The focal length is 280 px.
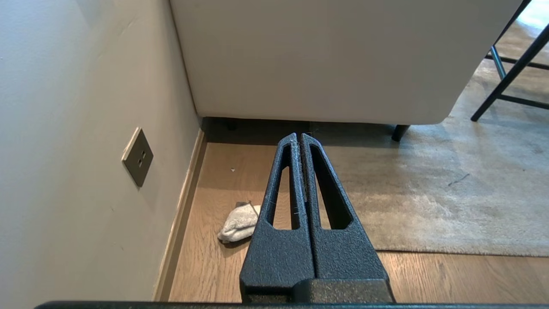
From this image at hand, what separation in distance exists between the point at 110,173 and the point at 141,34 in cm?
27.3

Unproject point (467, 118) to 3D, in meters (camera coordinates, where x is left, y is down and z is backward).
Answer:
(-0.839, -0.182, -1.206)

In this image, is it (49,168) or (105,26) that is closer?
(49,168)

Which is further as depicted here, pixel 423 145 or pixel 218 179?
pixel 423 145

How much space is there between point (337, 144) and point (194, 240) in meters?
0.615

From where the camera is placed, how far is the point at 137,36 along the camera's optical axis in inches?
20.32

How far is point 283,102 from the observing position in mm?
890

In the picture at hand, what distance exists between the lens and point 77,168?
1.215 ft

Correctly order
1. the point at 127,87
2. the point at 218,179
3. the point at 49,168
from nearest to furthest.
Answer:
the point at 49,168
the point at 127,87
the point at 218,179

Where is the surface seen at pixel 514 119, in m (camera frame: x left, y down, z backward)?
(-1.046, -0.180, -1.212)

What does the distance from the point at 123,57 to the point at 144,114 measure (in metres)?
0.122

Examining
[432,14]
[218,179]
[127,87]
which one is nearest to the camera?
[127,87]

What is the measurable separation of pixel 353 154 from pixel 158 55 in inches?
28.65

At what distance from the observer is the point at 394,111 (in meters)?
0.912

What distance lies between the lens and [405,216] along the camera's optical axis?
883mm

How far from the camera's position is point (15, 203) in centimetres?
28.2

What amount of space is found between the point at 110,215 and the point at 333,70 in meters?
0.654

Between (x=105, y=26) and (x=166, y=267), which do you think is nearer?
(x=105, y=26)

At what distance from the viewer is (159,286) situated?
2.188 feet

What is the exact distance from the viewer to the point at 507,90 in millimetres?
1350

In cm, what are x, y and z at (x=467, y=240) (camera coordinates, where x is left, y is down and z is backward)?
(-58.0, 24.3, -83.7)

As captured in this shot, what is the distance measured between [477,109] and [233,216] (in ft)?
3.913

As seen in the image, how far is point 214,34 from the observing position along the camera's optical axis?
724 millimetres
